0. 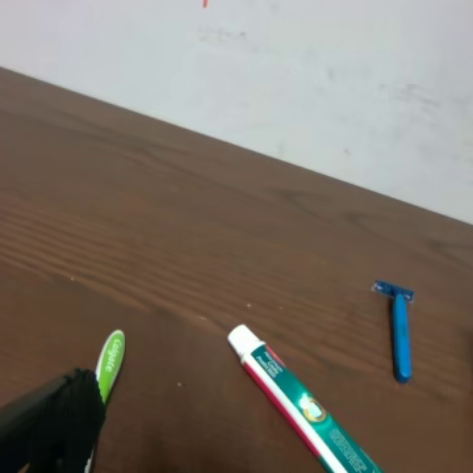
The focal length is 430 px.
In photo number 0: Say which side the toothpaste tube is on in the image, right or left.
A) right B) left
A
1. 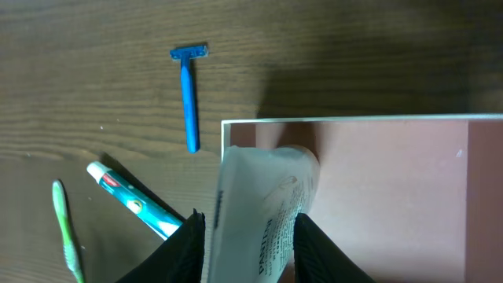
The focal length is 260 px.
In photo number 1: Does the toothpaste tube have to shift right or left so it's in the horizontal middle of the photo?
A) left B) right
B
